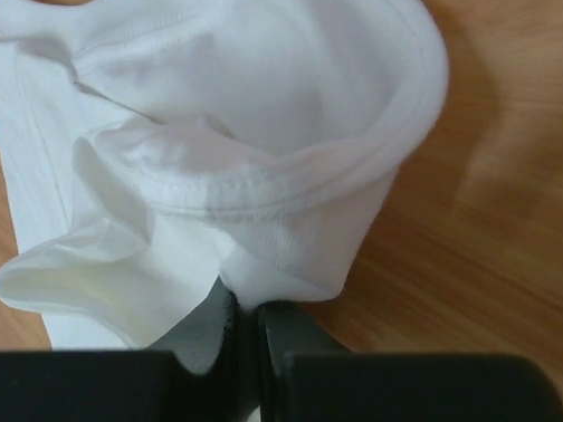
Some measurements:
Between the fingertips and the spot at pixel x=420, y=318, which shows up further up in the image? The fingertips are further up in the image.
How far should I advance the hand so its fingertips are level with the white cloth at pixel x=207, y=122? 3 cm or so.
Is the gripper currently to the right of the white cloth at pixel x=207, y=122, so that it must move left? Yes.
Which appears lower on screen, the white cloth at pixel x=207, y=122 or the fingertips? In the camera image, the fingertips appear lower than the white cloth at pixel x=207, y=122.
